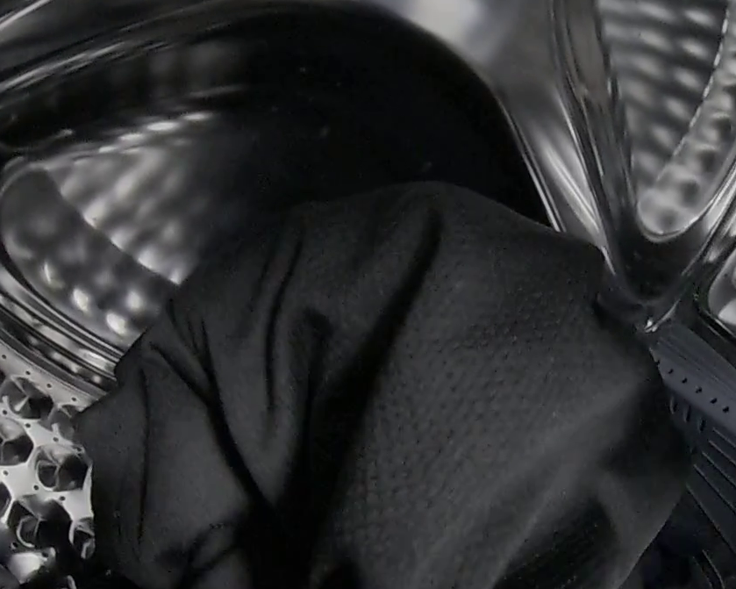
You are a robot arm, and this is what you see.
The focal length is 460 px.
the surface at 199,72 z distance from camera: 7 inches
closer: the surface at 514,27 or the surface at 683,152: the surface at 514,27
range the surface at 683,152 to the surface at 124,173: 13 inches
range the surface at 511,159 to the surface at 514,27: 2 inches
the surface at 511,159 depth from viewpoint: 7 inches
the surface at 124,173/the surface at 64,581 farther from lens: the surface at 124,173
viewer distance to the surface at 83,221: 8 inches
